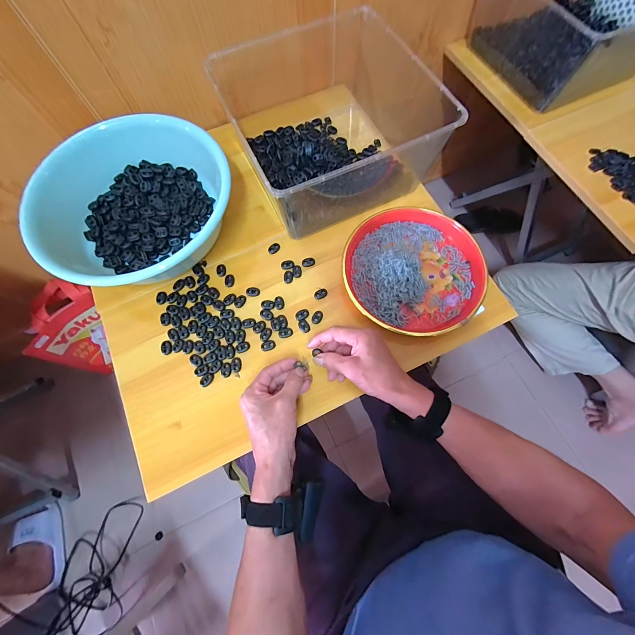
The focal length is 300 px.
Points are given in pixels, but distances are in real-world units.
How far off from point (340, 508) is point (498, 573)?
0.647 ft

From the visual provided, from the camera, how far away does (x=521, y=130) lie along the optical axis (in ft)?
1.877

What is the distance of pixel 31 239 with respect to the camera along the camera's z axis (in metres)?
0.398

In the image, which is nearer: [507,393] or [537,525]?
[537,525]

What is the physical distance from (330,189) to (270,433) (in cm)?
40.0

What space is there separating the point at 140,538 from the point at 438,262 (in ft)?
3.097

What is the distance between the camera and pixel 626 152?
53.9 centimetres

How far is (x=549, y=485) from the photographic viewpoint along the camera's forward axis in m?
0.307

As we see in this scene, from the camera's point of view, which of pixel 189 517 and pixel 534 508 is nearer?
pixel 534 508

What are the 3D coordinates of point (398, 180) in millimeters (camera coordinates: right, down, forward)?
(144, -245, 533)

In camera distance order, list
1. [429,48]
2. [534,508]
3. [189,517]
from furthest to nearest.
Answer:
[189,517], [429,48], [534,508]

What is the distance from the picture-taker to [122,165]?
1.667 ft

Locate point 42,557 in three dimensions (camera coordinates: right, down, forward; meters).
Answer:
(-0.648, 0.566, 0.707)

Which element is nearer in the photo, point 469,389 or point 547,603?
point 547,603

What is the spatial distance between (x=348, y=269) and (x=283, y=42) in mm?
400

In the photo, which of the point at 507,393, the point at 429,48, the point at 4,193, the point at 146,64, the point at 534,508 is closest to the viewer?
the point at 534,508

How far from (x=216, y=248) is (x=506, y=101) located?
2.058 ft

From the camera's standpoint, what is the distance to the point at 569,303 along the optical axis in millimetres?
689

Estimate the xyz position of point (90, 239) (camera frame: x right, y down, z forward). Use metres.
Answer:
(-0.372, -0.127, 0.491)

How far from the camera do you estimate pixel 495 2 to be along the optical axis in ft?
1.871

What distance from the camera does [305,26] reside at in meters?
0.497

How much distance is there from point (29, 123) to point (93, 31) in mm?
173

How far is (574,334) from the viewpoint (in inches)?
28.69
